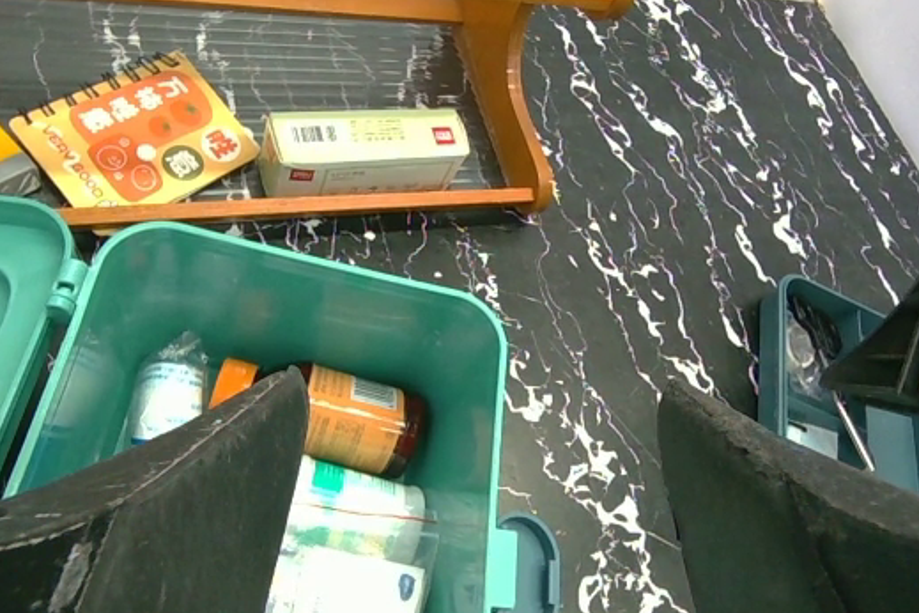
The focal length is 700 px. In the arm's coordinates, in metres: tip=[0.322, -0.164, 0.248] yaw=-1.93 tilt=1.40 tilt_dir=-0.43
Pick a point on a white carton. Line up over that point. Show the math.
White carton: pixel (316, 153)
Going straight down, the gripper lands at: (331, 537)
Error right in the picture ≈ -0.032 m
Error up in the picture ≈ 0.201 m
Picture right, in the arm's axes = (cos(yaw), sin(yaw)) = (cos(-1.93), sin(-1.93)) = (-0.352, -0.936)
Picture up, in the arm's axes = (-sin(yaw), cos(yaw)) = (0.936, -0.352)
Move = error right × picture right + error up × picture up = -0.032 × (-0.352, -0.936) + 0.201 × (0.936, -0.352) = (0.199, -0.041) m
Target = tip + move = (0.322, -0.164) + (0.199, -0.041) = (0.521, -0.205) m
Distance to move = √(0.199² + (-0.041)²) = 0.203 m
Already lined up (within 0.02 m)? 0.203 ≥ 0.02, so no
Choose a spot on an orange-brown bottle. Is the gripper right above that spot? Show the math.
Orange-brown bottle: pixel (363, 426)
Going straight down, the gripper lands at: (331, 537)
Error right in the picture ≈ 0.012 m
Error up in the picture ≈ 0.056 m
Picture right, in the arm's axes = (cos(yaw), sin(yaw)) = (cos(-1.93), sin(-1.93)) = (-0.352, -0.936)
Picture up, in the arm's axes = (-sin(yaw), cos(yaw)) = (0.936, -0.352)
Move = error right × picture right + error up × picture up = 0.012 × (-0.352, -0.936) + 0.056 × (0.936, -0.352) = (0.048, -0.031) m
Target = tip + move = (0.322, -0.164) + (0.048, -0.031) = (0.370, -0.195) m
Distance to move = √(0.048² + (-0.031)²) = 0.057 m
Lined up (within 0.02 m)? 0.057 ≥ 0.02, so no
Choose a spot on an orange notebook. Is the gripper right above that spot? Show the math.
Orange notebook: pixel (142, 135)
Going straight down, the gripper lands at: (331, 537)
Error right in the picture ≈ -0.124 m
Error up in the picture ≈ 0.216 m
Picture right, in the arm's axes = (cos(yaw), sin(yaw)) = (cos(-1.93), sin(-1.93)) = (-0.352, -0.936)
Picture up, in the arm's axes = (-sin(yaw), cos(yaw)) = (0.936, -0.352)
Move = error right × picture right + error up × picture up = -0.124 × (-0.352, -0.936) + 0.216 × (0.936, -0.352) = (0.246, 0.040) m
Target = tip + move = (0.322, -0.164) + (0.246, 0.040) = (0.568, -0.124) m
Distance to move = √(0.246² + 0.040²) = 0.249 m
Lined up (within 0.02 m)? 0.249 ≥ 0.02, so no
